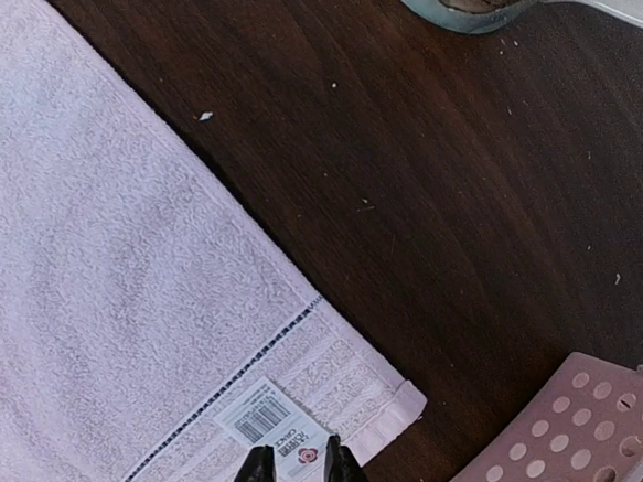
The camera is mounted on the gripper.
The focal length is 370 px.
Someone sees this photo directly on a screen. Which half, right or left, should they look at to find the part of the pink towel at (x=115, y=298)?
A. right B. left
B.

Which vertical edge of the frame is the closest one to the pink towel at (x=115, y=298), left or right?
A. left B. right
A.

